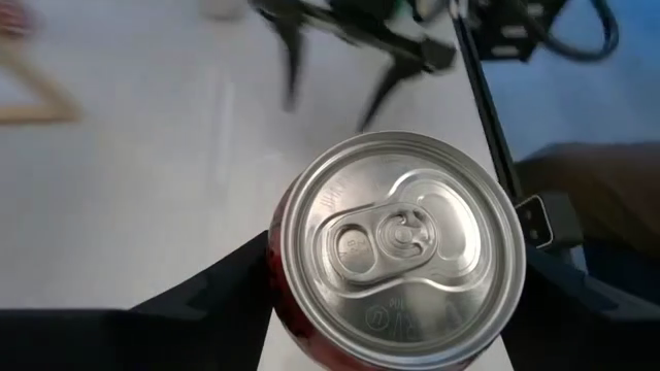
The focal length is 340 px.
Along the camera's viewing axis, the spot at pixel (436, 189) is 8.6cm out.
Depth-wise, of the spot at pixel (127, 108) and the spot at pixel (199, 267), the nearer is the spot at pixel (199, 267).
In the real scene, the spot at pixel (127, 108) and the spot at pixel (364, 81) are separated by 28.8cm, point to point.
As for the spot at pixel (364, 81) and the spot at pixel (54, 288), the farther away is the spot at pixel (364, 81).
